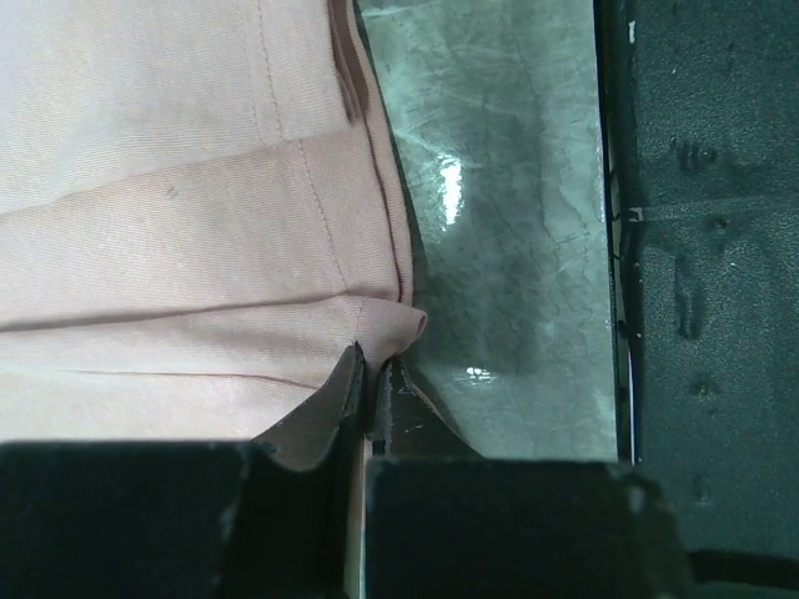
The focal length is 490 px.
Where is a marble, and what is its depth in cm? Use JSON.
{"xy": [487, 80], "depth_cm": 12.0}
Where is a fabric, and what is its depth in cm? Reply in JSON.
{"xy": [206, 237], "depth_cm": 16.3}
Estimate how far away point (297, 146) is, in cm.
14.0
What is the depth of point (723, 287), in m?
0.120
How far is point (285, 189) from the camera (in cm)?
14.7
